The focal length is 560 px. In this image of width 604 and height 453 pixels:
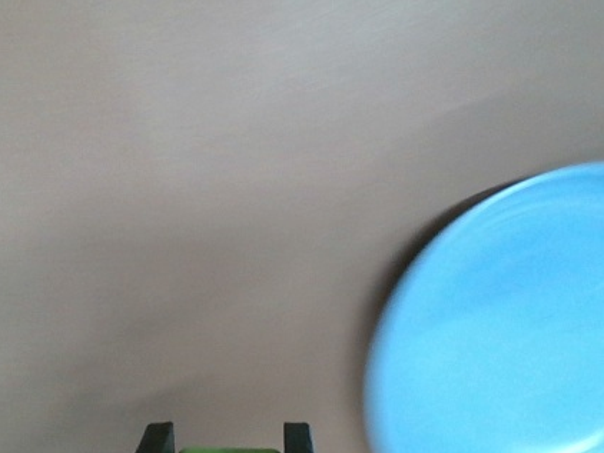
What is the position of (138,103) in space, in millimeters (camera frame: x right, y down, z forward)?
(-73, -54, 242)

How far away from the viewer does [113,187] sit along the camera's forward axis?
9.70 inches

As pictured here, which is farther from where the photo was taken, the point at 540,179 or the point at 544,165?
the point at 544,165

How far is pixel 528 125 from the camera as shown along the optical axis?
26.6cm

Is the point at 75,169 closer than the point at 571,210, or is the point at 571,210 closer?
the point at 75,169

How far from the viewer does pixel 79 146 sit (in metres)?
0.24

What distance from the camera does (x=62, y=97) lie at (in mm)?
238

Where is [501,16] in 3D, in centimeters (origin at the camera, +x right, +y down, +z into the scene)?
(8.9, -9.4, 25.7)

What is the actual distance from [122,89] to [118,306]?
9.9cm

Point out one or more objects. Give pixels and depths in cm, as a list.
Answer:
- plate [560, 365]: 28.3 cm

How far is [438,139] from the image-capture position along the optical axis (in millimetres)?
262

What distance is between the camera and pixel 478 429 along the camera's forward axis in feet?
0.93

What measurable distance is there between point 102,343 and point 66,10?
15.0 centimetres

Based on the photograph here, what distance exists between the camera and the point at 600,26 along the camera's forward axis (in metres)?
0.26

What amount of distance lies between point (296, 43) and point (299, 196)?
0.07 m

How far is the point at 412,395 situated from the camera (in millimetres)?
275

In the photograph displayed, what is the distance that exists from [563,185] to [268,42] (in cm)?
14.5

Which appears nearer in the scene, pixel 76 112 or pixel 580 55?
pixel 76 112
